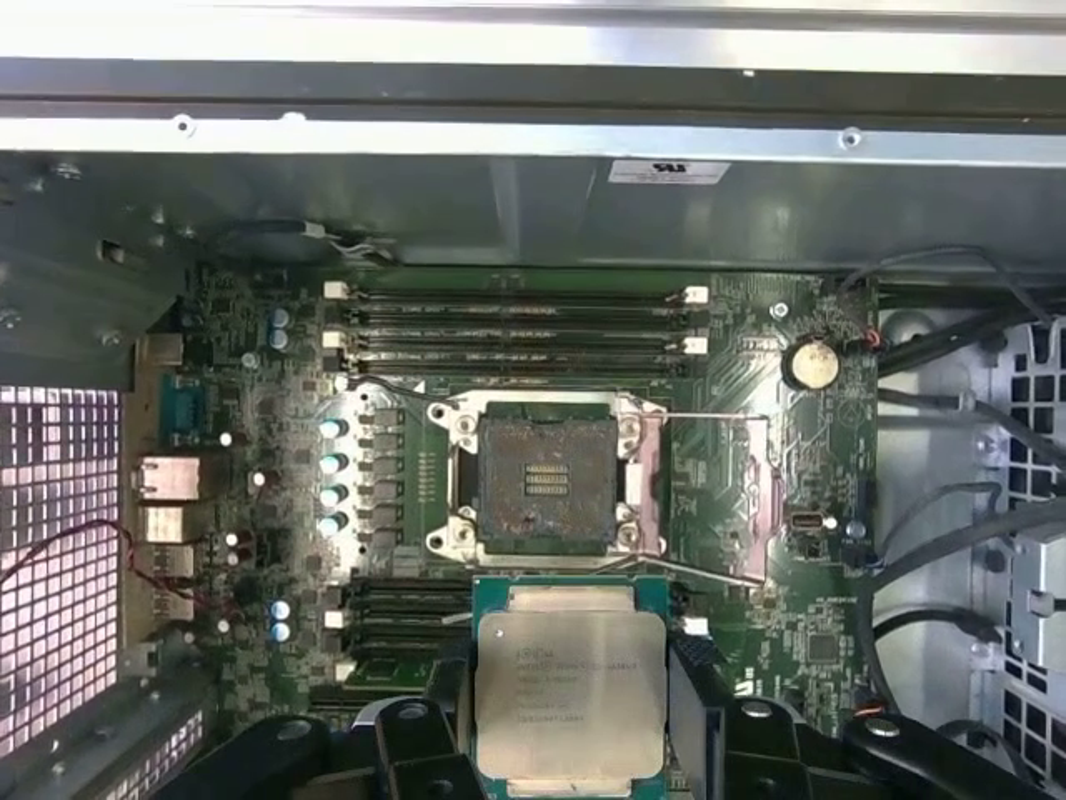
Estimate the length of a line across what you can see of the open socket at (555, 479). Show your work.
Real size ≈ 8.7 cm
Opposite edges: (449, 478), (654, 481)
Size in pixels = √((654 − 449)² + (481 − 478)²) = 205 px
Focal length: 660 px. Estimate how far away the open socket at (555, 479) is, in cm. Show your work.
Depth = focal length × real size ÷ size in pixels = 660 × 8.7 ÷ 205 = 28.0 cm
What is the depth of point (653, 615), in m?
0.151
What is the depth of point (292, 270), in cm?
28.7
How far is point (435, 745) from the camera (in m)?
0.100
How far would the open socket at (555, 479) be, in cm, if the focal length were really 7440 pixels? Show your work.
Depth = focal length × real size ÷ size in pixels = 7440 × 8.7 ÷ 205 = 315.7 cm
